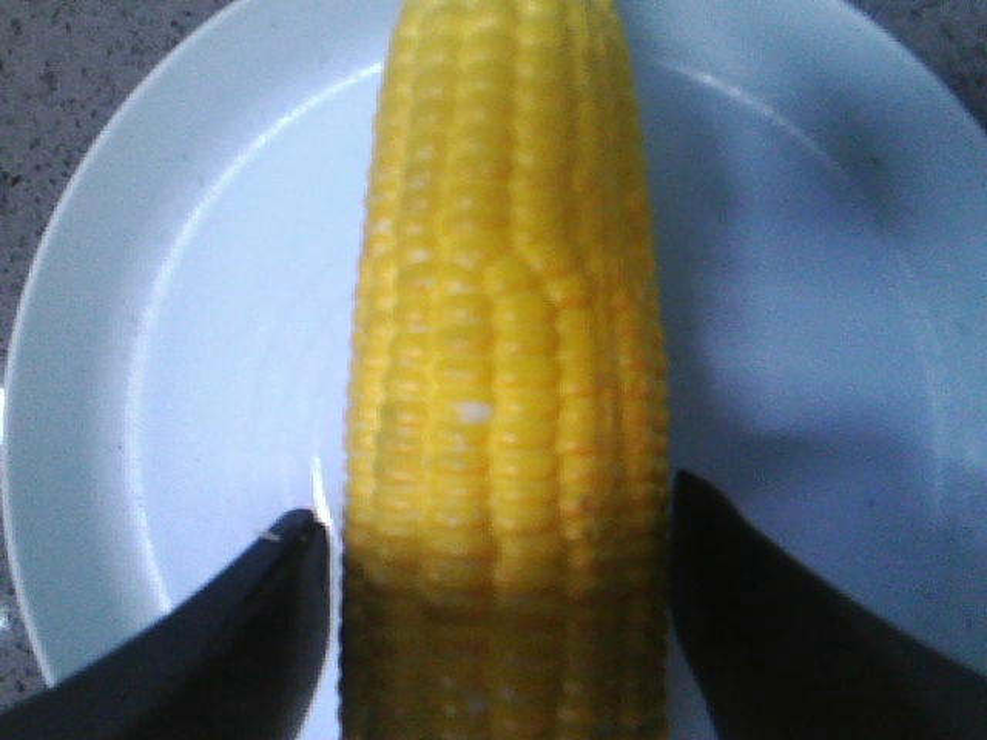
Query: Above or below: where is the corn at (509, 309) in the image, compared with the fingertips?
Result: Above
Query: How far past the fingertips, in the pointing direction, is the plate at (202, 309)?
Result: Roughly 5.2 centimetres
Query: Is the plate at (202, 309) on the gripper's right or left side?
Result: Left
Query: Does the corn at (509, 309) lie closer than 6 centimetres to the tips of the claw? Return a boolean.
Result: True
